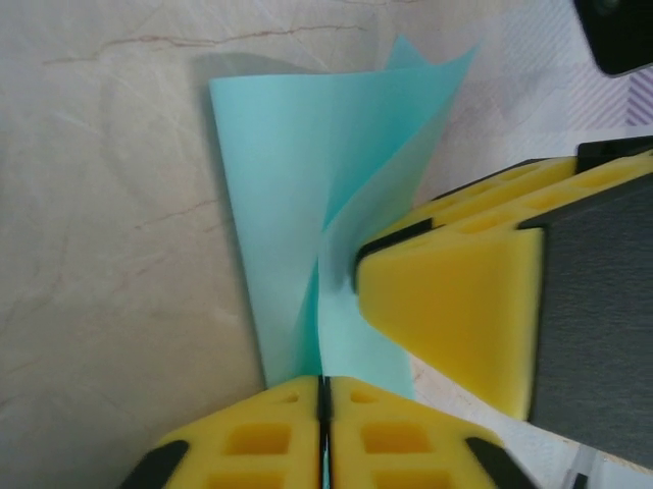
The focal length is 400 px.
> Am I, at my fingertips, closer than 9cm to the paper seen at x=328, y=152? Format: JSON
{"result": true}
